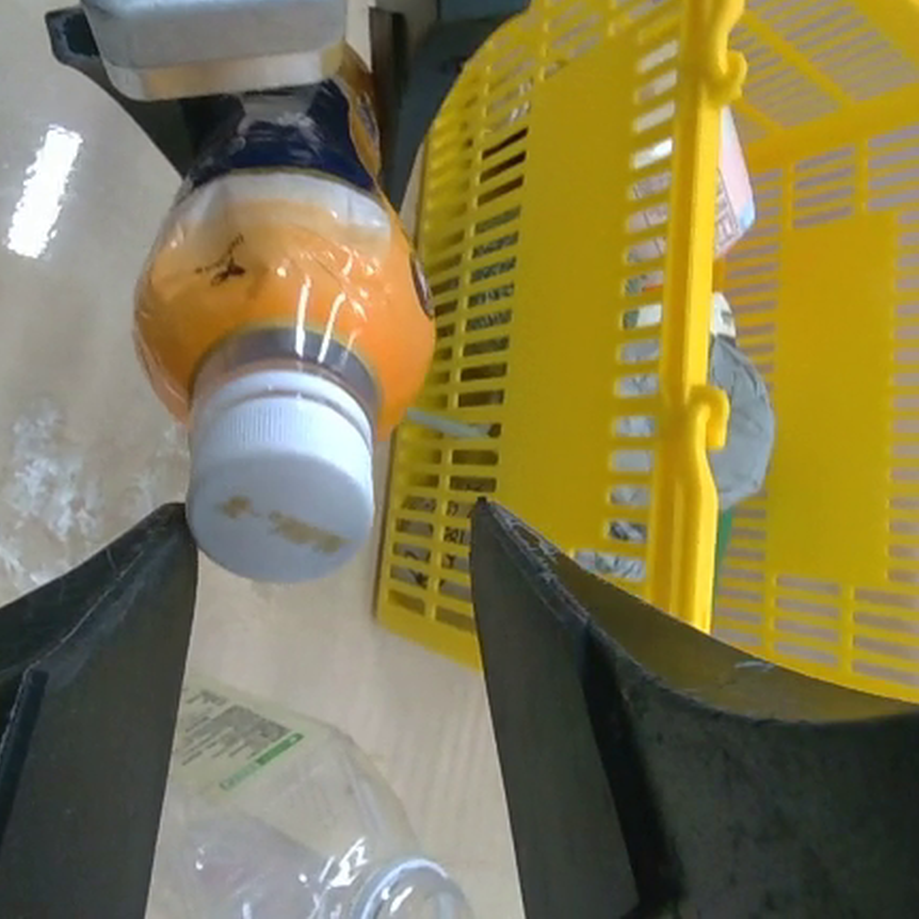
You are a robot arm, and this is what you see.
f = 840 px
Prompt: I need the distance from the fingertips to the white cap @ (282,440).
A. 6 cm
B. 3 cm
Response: B

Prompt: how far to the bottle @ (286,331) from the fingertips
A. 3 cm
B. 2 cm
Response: A

